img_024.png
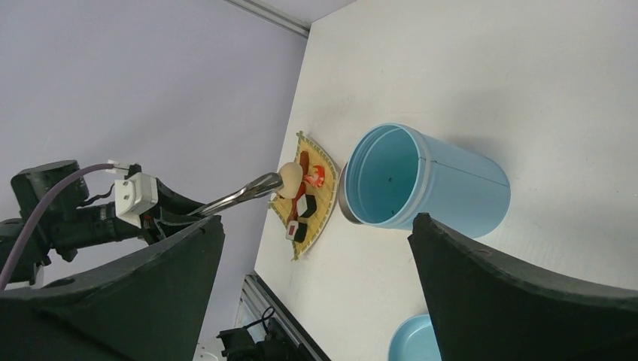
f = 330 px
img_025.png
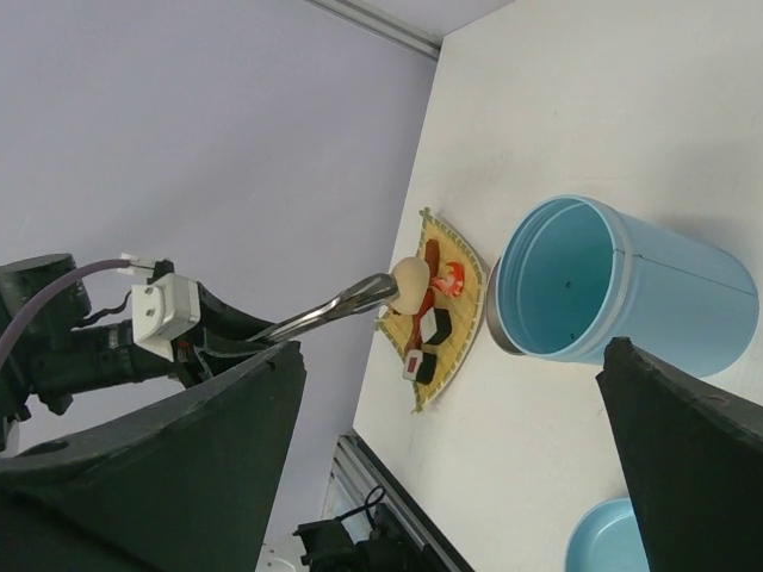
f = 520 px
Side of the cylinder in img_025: right.
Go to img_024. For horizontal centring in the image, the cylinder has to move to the left.
